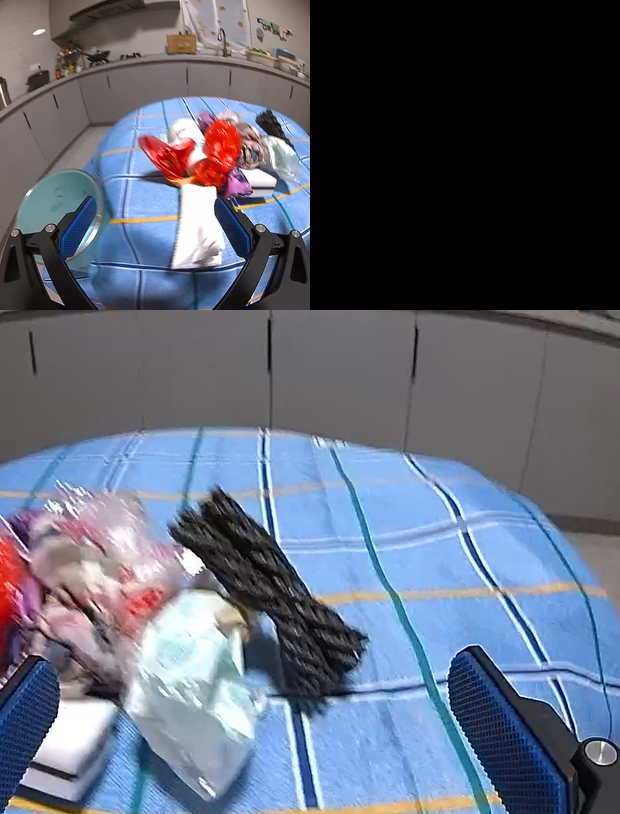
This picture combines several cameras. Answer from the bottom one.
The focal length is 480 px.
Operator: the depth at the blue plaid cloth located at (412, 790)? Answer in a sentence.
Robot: In this image, the depth of the blue plaid cloth located at (412, 790) is roughly 20.2 cm.
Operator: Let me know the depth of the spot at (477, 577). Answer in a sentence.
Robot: From where the picture was taken, the spot at (477, 577) is about 34.6 cm away.
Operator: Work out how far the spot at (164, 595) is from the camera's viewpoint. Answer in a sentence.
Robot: The estimated depth of the spot at (164, 595) from the camera is 25.6 cm.
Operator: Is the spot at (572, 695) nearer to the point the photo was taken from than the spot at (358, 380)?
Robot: yes
